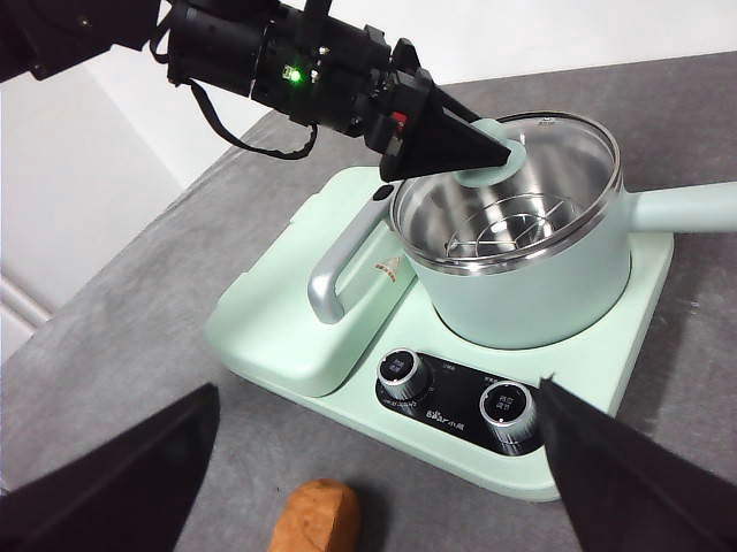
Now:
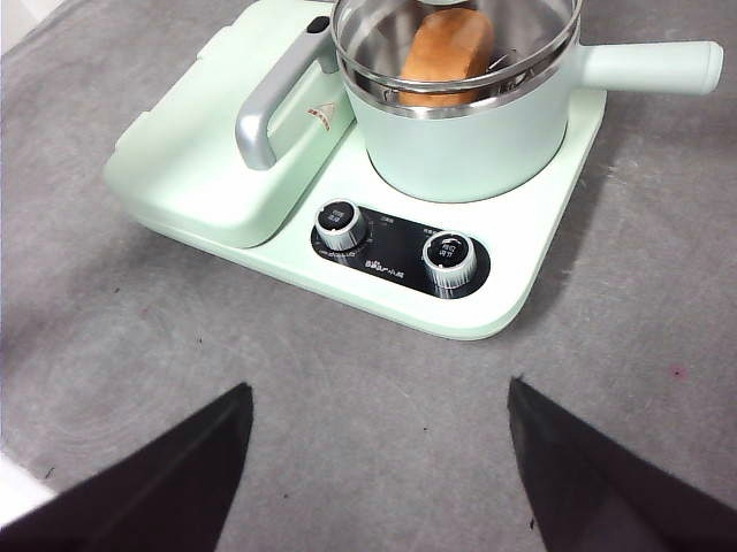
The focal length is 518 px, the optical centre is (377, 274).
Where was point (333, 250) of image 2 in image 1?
[396, 399]
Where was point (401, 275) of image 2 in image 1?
[461, 427]
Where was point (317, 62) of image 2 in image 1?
[383, 222]
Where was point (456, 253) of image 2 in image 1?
[514, 406]
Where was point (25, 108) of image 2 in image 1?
[158, 268]
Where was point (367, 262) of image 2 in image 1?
[428, 413]
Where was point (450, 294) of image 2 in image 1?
[514, 450]
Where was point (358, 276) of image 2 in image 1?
[420, 427]
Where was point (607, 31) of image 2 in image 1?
[678, 163]
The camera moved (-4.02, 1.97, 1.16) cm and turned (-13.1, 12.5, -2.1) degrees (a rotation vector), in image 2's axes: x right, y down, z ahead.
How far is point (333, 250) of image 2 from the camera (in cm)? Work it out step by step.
Match in image 1: (396, 399)
Lens distortion: small
Without the rotation = (396, 399) rotated by (13.1, -12.5, 2.1) degrees = (280, 277)
Shift in x = 280 − 333 = -53 px
Pixels from centre = 280 − 377 = -97 px
Depth = (focal length × move right − pixels from centre × move ahead) ÷ shift = (518 × (-4.02) − (-97) × 1.16) ÷ (-53) = (-2082.36 − (-112.52)) ÷ (-53) = -1969.84 ÷ (-53) = 37.2 cm
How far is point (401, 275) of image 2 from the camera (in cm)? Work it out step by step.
Match in image 1: (461, 427)
Lens distortion: small
Without the rotation = (461, 427) rotated by (13.1, -12.5, 2.1) degrees = (342, 304)
Shift in x = 342 − 401 = -59 px
Pixels from centre = 342 − 377 = -35 px
Depth = (focal length × move right − pixels from centre × move ahead) ÷ shift = (518 × (-4.02) − (-35) × 1.16) ÷ (-59) = (-2082.36 − (-40.6)) ÷ (-59) = -2041.76 ÷ (-59) = 34.6 cm
